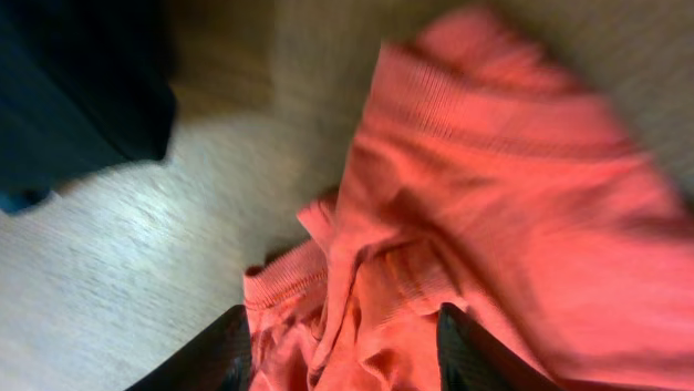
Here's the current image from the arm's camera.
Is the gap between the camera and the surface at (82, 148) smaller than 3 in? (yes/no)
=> no
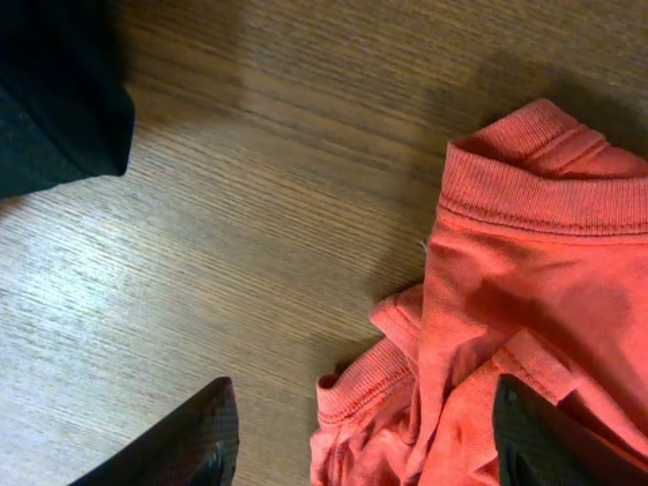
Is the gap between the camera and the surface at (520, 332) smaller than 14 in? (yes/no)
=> yes
